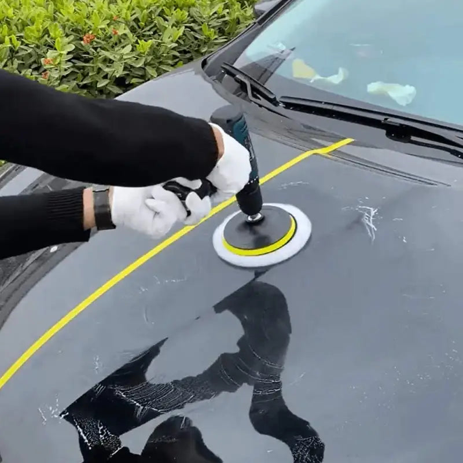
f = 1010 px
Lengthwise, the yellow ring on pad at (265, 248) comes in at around 0.1 m.
